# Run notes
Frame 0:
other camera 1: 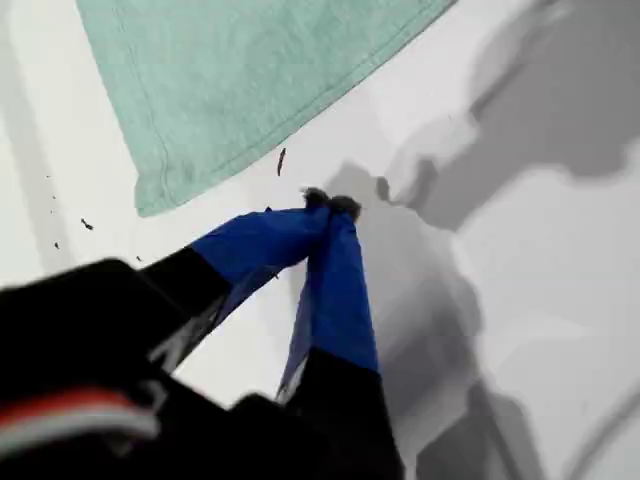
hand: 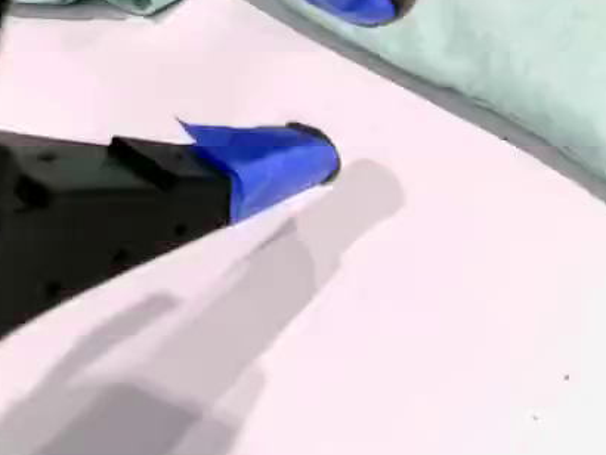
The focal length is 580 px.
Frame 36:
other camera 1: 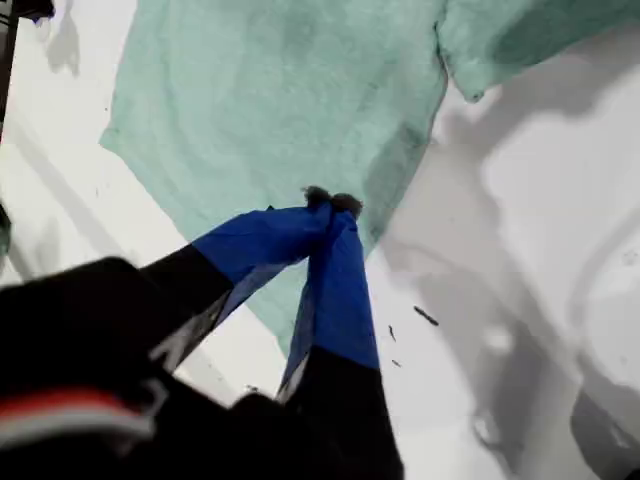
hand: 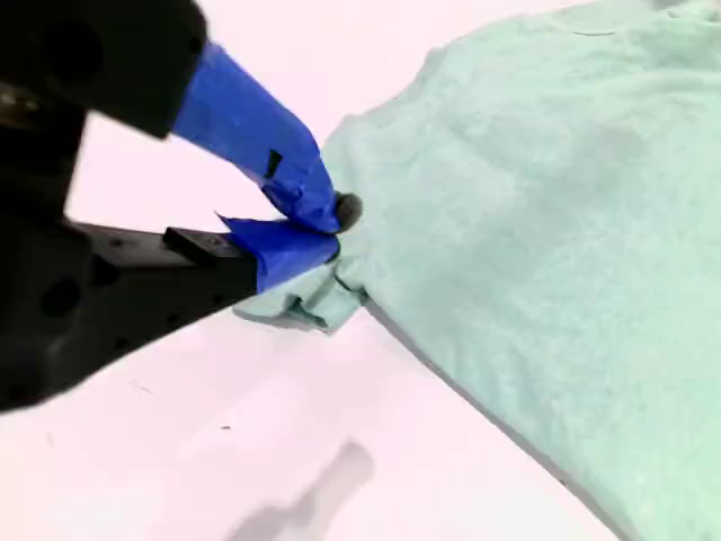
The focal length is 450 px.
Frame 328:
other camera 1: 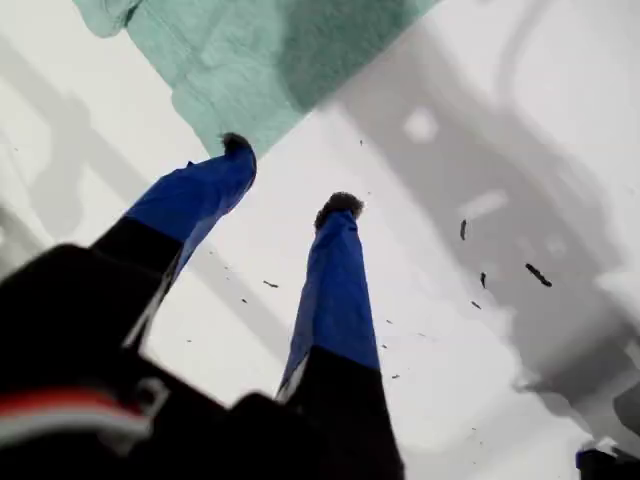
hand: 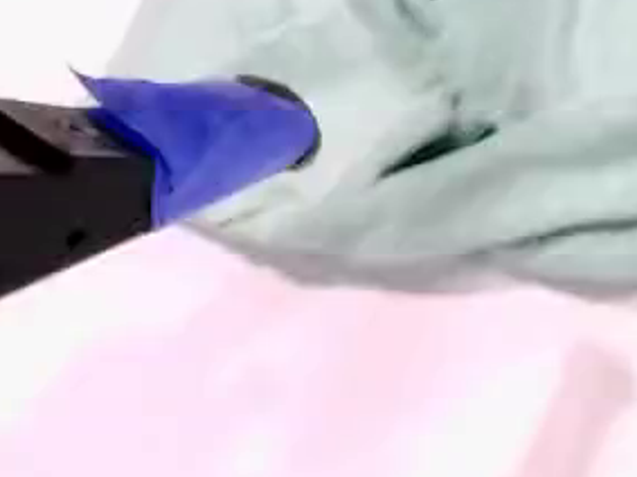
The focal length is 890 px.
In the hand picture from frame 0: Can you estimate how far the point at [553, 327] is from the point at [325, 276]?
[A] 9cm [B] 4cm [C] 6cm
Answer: [B]
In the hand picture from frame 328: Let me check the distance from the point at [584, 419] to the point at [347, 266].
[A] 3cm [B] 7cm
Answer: [B]
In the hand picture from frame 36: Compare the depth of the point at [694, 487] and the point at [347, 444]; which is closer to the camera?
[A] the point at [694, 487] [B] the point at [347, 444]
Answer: [A]
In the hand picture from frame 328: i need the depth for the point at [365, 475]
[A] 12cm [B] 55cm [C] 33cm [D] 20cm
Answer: [D]
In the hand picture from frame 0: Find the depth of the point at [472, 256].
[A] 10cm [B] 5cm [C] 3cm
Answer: [A]
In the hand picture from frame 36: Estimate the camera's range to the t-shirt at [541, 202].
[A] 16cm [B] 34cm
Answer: [A]
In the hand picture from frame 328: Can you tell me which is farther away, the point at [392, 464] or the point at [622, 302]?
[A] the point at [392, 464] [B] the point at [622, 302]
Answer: [A]
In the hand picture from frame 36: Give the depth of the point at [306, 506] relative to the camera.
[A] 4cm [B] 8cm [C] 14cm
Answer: [C]
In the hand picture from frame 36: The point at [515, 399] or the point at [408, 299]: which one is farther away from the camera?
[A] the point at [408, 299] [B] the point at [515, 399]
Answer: [A]
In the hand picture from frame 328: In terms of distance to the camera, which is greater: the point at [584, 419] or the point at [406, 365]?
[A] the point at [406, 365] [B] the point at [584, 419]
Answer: [A]
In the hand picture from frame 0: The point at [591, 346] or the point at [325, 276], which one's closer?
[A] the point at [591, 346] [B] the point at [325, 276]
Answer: [A]
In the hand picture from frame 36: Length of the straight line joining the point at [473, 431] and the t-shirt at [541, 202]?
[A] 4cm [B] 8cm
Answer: [B]
